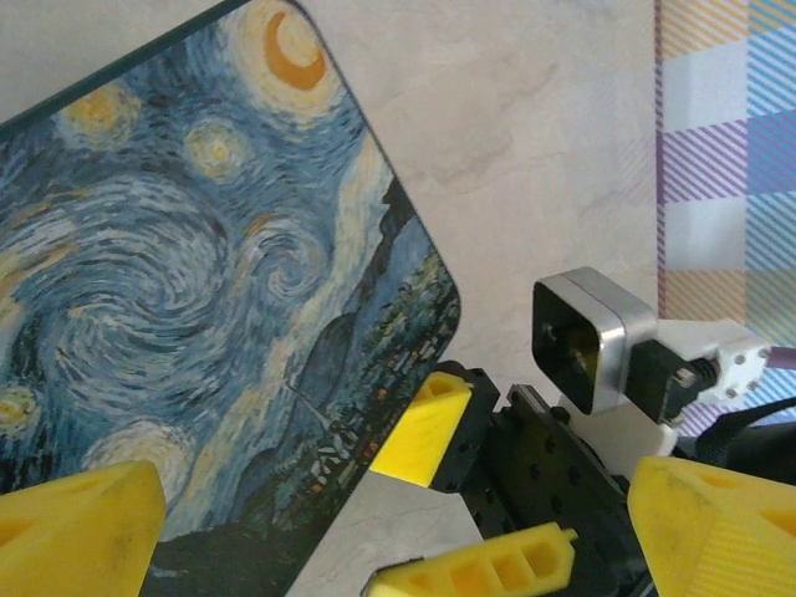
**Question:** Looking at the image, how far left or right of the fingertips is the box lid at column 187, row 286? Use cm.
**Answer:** Best guess: 4.8 cm left.

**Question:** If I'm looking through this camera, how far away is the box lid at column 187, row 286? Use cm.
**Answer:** The camera is 11.4 cm from the box lid at column 187, row 286.

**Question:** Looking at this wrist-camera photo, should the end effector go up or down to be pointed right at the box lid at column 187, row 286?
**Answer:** Nudge it up.

